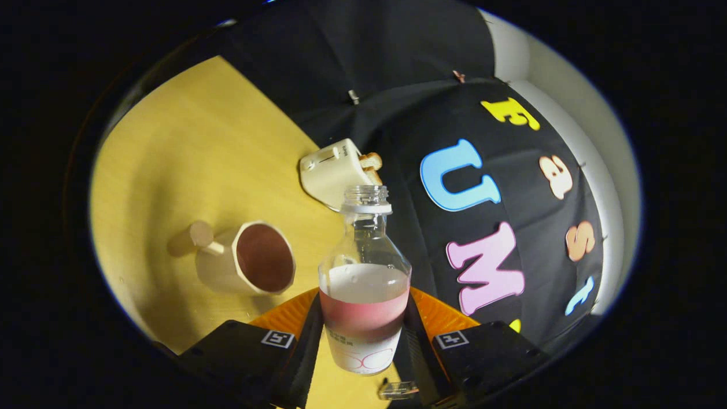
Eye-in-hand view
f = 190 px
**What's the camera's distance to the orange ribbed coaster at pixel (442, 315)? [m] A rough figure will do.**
Approximately 0.09 m.

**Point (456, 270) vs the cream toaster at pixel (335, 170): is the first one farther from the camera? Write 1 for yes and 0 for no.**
1

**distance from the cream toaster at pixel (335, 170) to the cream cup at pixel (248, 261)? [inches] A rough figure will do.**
Approximately 13 in.

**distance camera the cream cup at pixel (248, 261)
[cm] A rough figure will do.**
Approximately 19 cm.

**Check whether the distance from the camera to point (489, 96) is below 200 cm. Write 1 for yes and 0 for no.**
1

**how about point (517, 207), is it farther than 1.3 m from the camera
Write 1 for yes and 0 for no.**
0

